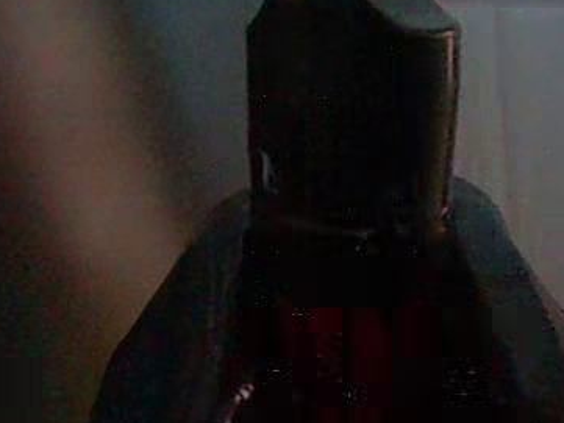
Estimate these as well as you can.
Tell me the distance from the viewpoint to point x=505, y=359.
6.1 cm
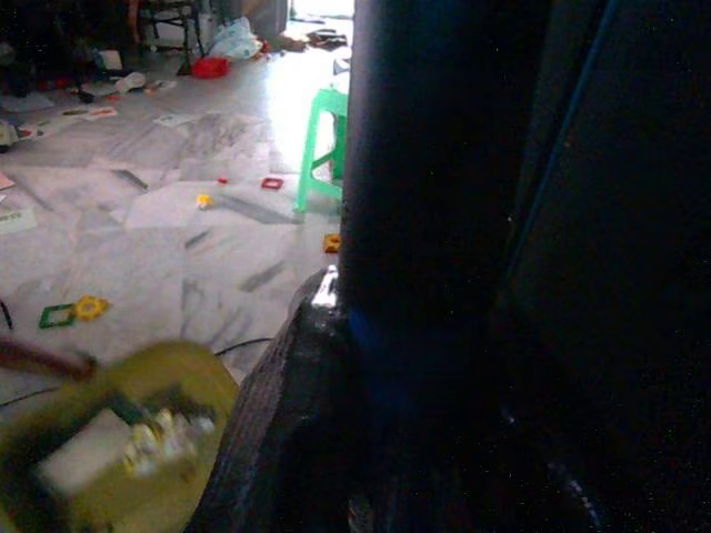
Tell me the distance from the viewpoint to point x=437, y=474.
6.5 cm
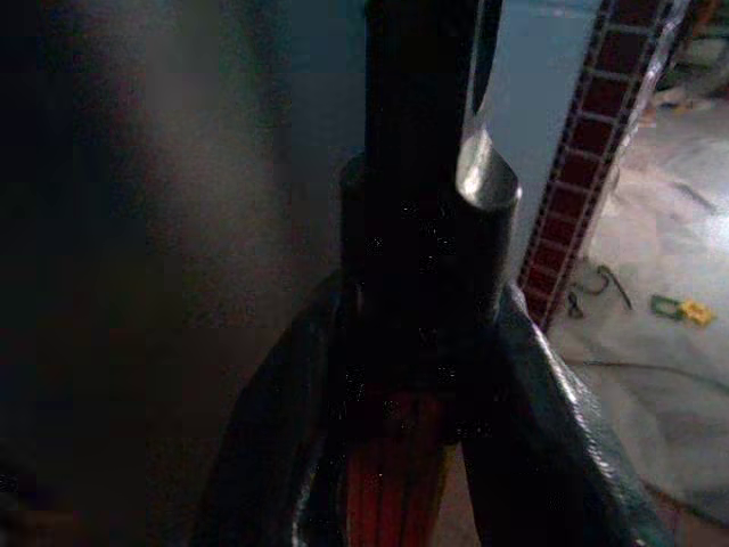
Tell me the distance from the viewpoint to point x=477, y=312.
6.6 cm
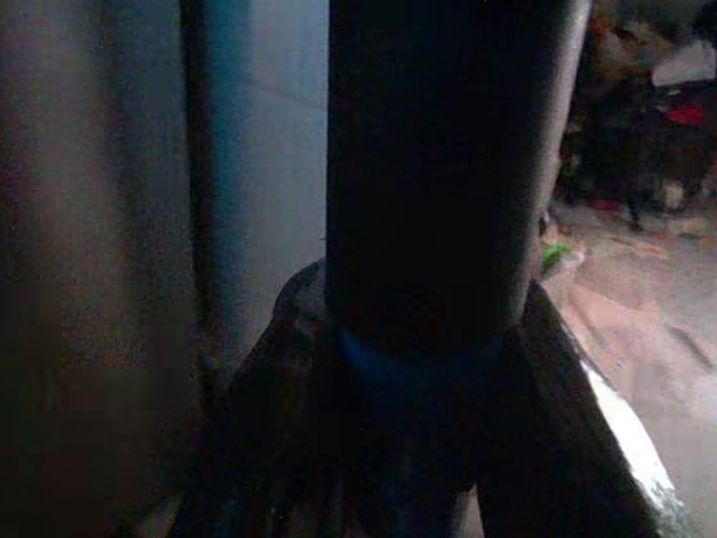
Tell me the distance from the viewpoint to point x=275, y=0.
60.1 cm
